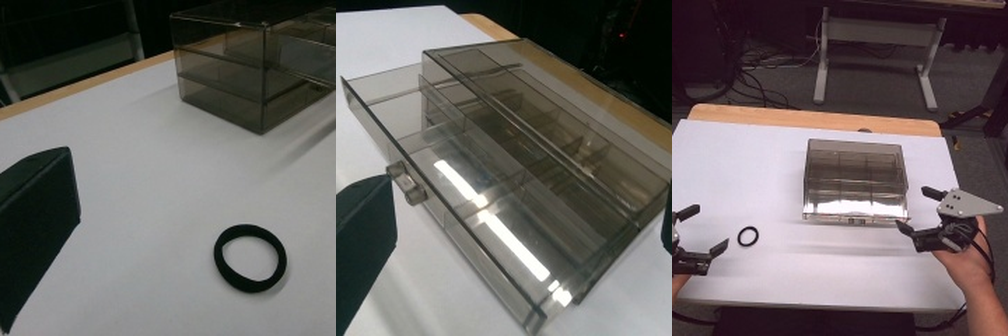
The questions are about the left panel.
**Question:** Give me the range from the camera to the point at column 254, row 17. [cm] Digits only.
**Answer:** 37.8

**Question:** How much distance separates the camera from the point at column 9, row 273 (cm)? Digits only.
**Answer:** 6.7

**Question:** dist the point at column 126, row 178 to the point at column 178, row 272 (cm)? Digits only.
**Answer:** 11.3

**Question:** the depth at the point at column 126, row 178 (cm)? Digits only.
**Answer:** 28.2

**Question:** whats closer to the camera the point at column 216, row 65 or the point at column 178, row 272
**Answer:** point at column 178, row 272

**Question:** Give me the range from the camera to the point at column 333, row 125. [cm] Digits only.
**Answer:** 29.9

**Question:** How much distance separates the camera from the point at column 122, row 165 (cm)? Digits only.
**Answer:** 29.9

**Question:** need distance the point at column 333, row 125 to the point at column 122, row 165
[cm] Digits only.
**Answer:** 22.0

